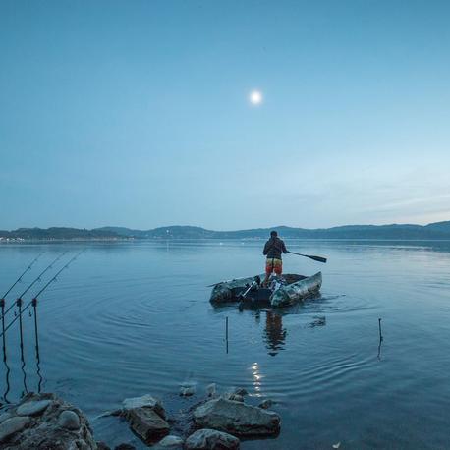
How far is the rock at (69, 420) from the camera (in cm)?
450.8
